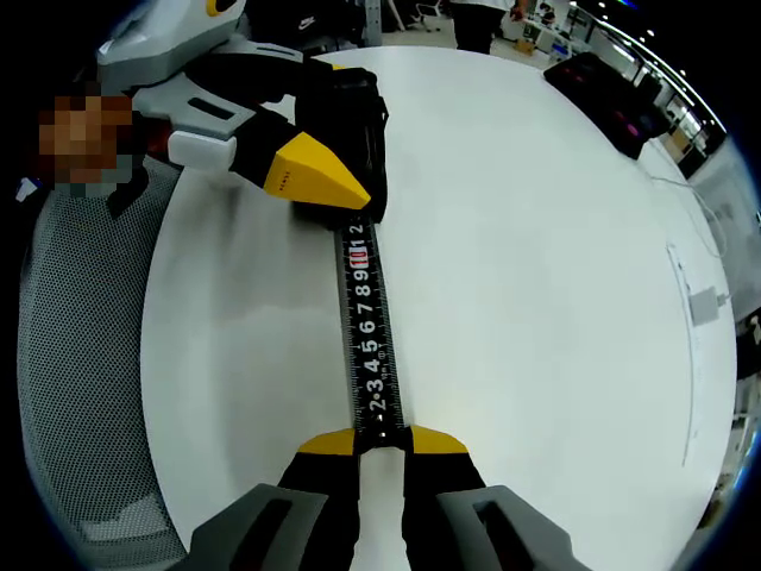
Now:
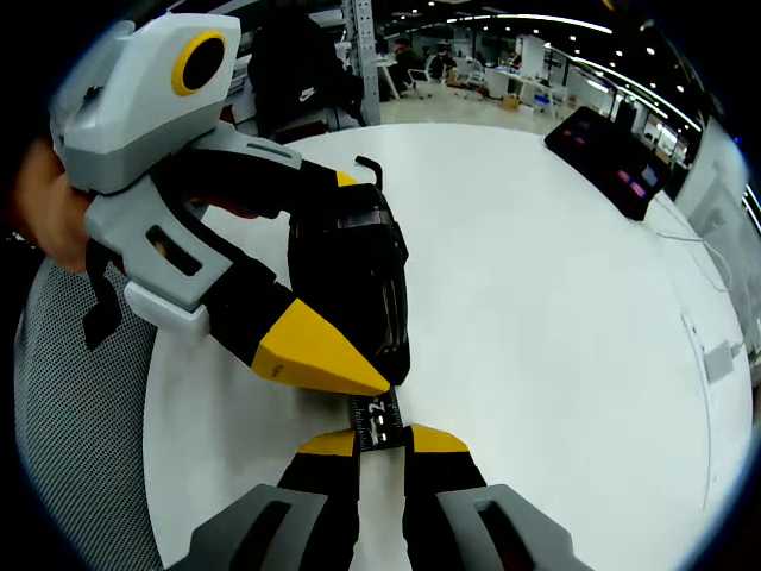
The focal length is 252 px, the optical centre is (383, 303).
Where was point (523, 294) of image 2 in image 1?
[501, 178]
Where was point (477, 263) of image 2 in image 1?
[459, 150]
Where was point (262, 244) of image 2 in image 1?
hidden
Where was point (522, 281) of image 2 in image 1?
[501, 168]
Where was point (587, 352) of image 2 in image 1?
[563, 238]
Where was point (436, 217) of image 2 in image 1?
[425, 114]
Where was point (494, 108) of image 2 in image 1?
[506, 48]
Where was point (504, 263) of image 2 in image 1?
[485, 153]
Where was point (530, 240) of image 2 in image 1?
[513, 142]
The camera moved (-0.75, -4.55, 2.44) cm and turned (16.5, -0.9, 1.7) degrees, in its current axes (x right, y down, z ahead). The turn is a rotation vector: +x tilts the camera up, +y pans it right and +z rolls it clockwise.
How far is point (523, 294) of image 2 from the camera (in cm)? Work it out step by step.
Same point in image 1: (501, 178)
Lens distortion: too large to triangulate
Depth by eye ≈ 16.6 cm
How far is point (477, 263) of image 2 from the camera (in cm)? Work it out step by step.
Same point in image 1: (459, 150)
Lens distortion: too large to triangulate
Depth by eye ≈ 18.2 cm
